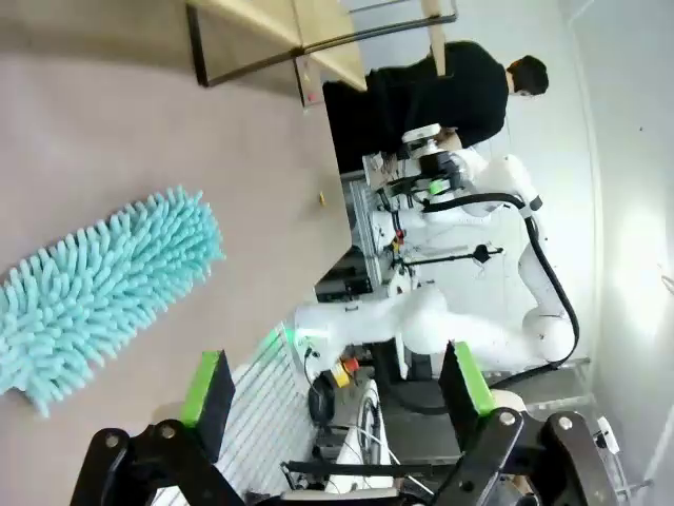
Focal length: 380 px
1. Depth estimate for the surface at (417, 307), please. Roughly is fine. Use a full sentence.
The distance from the camera to the surface at (417, 307) is 0.90 m.
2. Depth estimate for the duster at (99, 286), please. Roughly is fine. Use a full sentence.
The distance from the camera to the duster at (99, 286) is 0.29 m.
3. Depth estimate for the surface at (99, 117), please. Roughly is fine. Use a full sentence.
The distance from the camera to the surface at (99, 117) is 0.30 m.
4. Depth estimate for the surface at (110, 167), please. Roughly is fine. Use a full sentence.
The distance from the camera to the surface at (110, 167) is 0.31 m.
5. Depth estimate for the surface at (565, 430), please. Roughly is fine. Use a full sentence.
The distance from the camera to the surface at (565, 430) is 0.08 m.
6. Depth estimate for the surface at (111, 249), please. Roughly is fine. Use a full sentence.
The distance from the camera to the surface at (111, 249) is 0.31 m.
